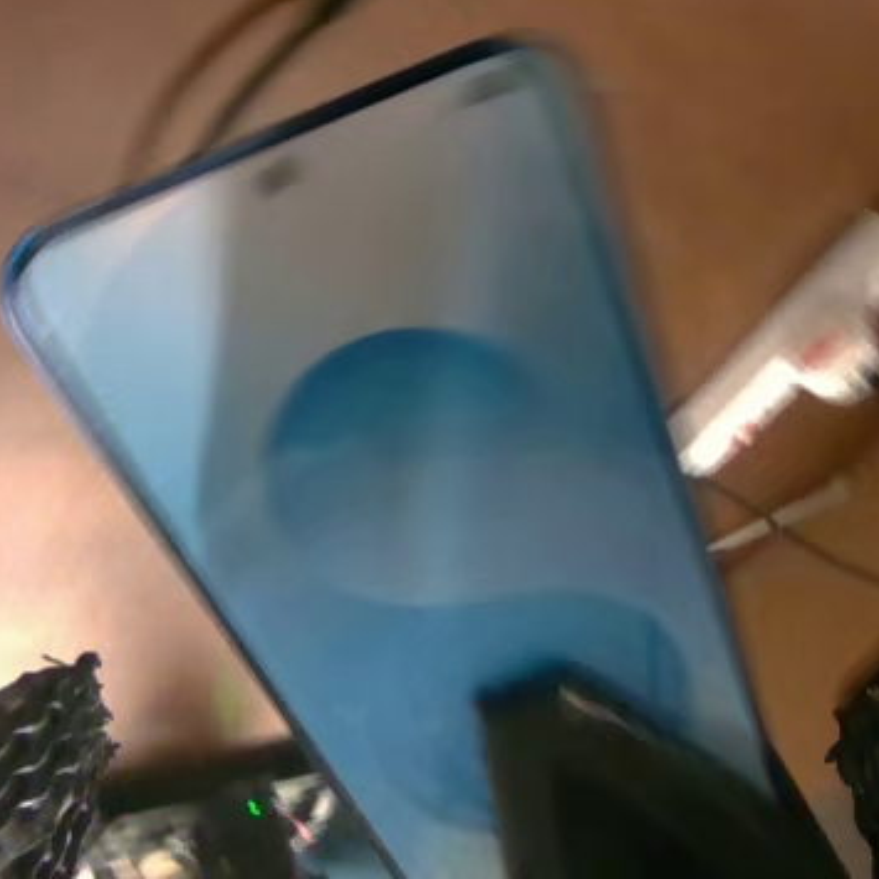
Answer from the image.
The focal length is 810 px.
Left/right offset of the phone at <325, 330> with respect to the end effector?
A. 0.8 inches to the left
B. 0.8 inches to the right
A. 0.8 inches to the left
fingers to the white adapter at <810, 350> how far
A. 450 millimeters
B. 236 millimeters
A. 450 millimeters
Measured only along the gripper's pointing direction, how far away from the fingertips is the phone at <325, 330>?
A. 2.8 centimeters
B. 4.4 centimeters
A. 2.8 centimeters
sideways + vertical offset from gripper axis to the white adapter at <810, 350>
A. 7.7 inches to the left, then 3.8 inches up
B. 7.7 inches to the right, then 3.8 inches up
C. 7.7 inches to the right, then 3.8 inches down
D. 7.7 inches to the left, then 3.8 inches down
C. 7.7 inches to the right, then 3.8 inches down
